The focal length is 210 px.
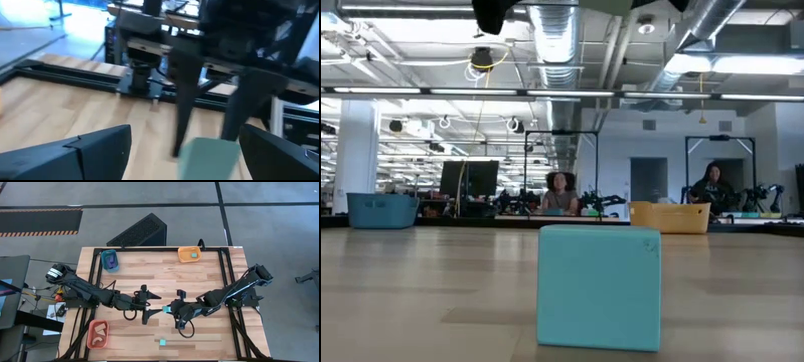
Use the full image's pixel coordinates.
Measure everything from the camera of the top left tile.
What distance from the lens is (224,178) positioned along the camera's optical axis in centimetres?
12.8

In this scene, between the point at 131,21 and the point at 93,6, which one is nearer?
the point at 131,21

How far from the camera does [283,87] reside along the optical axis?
15.1cm

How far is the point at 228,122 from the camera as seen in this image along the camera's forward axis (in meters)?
0.164

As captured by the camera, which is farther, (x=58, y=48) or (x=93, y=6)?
(x=93, y=6)

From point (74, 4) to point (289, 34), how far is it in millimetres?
4389

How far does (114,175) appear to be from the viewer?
82mm

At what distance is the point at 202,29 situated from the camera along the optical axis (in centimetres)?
16.8

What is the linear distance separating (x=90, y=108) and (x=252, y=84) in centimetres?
44.9

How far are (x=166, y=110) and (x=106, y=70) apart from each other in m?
0.287

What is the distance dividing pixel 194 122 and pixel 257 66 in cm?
38.2

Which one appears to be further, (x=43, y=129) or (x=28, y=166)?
(x=43, y=129)

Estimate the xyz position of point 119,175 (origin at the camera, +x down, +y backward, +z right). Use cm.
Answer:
(3.6, -8.7, -1.7)

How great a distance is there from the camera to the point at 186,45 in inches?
6.37

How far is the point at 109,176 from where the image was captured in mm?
76

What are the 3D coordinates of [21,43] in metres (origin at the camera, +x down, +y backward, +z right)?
(-0.624, -2.869, -1.861)

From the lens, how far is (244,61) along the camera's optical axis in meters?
0.167

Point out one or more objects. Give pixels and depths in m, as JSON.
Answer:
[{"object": "block", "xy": [209, 163], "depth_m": 0.127}]
